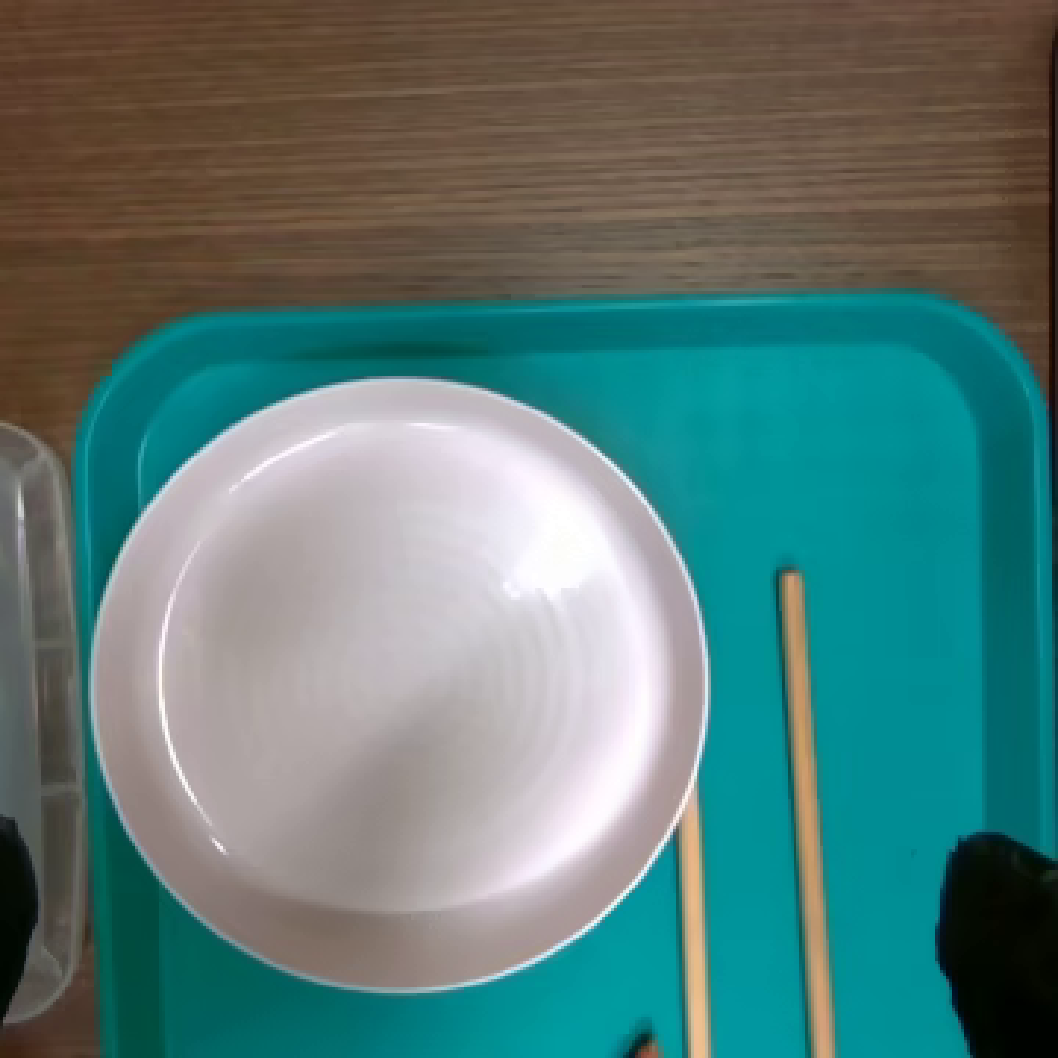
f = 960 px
Is the plate @ x=401, y=674's width under 36 cm? (yes/no) yes
In this picture, how far from the camera is the plate @ x=401, y=674? Answer in a sentence. The picture puts the plate @ x=401, y=674 at a depth of 30.4 cm.
